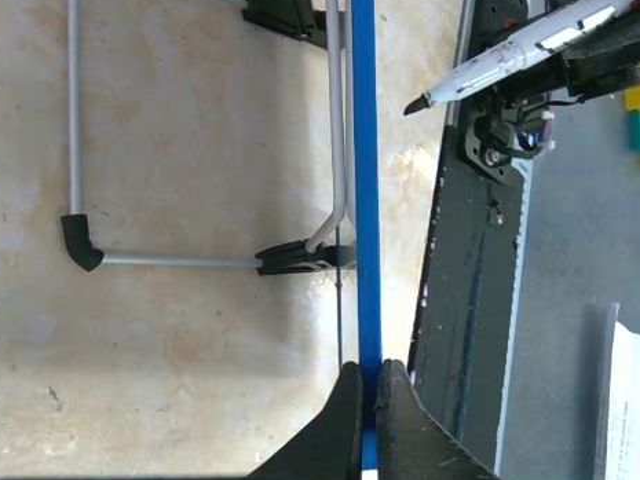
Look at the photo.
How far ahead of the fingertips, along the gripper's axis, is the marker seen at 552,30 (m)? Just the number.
0.079
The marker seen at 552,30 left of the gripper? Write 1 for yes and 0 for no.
0
